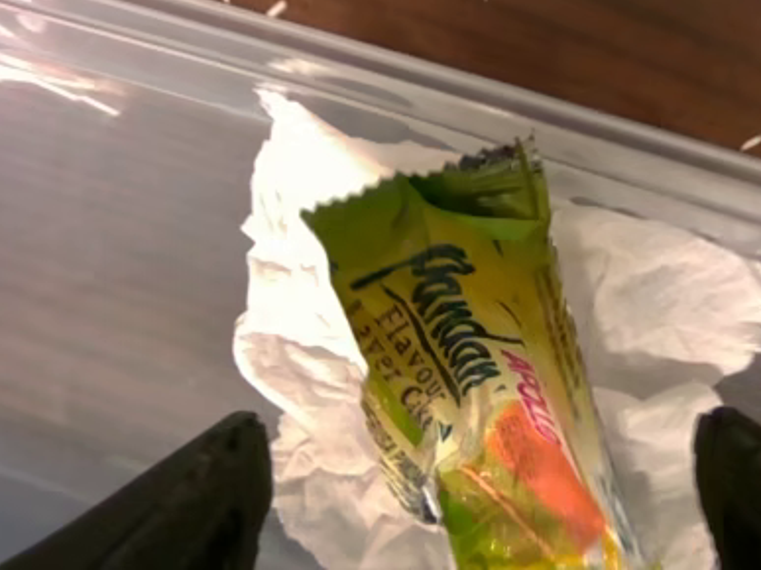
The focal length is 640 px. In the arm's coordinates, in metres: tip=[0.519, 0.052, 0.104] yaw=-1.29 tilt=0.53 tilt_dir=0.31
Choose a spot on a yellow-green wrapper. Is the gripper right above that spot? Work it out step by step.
Yellow-green wrapper: at (478, 401)
Where the gripper would land: (475, 383)
Gap right in the picture: about 0.001 m
Gap up in the picture: about -0.004 m
Picture right, in the arm's axes = (cos(yaw), sin(yaw)) = (cos(-1.29), sin(-1.29)) = (0.277, -0.961)
Picture up, in the arm's axes = (-sin(yaw), cos(yaw)) = (0.961, 0.277)
Move = gap right * picture right + gap up * picture up = 0.001 * (0.277, -0.961) + (-0.004) * (0.961, 0.277) = (-0.004, -0.002) m
New position = tip + move = (0.519, 0.052) + (-0.004, -0.002) = (0.515, 0.050) m
Distance to move = sqrt((-0.004)^2 + (-0.002)^2) = 0.004 m
Lined up (within 0.02 m)? 0.004 < 0.02, so yes
